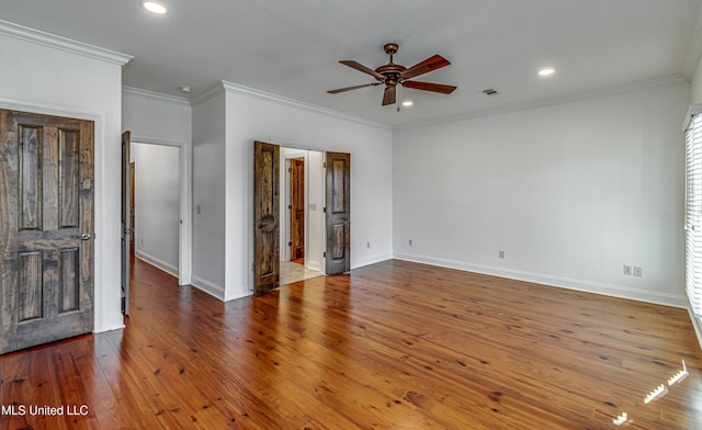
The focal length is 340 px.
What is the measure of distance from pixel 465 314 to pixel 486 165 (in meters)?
2.96

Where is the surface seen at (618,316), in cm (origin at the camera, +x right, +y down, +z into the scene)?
(306, 116, 386)

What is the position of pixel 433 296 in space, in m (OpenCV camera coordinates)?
(1.13, 1.11, 4.58)

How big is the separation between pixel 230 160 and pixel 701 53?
5175 mm

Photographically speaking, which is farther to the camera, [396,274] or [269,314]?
[396,274]

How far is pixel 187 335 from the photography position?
3.32 meters

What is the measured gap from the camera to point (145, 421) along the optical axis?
6.69 feet

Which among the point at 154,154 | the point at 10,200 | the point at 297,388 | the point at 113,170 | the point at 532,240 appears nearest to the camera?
the point at 297,388

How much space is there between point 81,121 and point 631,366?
5334 millimetres

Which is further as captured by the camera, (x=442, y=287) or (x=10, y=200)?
(x=442, y=287)

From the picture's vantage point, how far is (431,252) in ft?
21.5

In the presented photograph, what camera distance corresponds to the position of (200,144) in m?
4.93

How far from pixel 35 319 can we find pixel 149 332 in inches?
36.1

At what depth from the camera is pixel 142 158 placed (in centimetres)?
713

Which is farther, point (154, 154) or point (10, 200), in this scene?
point (154, 154)

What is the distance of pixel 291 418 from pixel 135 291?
388 cm

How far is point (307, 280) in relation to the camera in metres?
5.45

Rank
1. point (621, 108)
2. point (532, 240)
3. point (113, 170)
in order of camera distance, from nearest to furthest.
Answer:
point (113, 170)
point (621, 108)
point (532, 240)

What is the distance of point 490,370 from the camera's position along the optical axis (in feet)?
8.76

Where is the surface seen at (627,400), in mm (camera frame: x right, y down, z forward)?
(1879, 1261, 2283)

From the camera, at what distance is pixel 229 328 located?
11.4ft

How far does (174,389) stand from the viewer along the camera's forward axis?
238cm

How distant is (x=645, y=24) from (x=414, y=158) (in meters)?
4.14
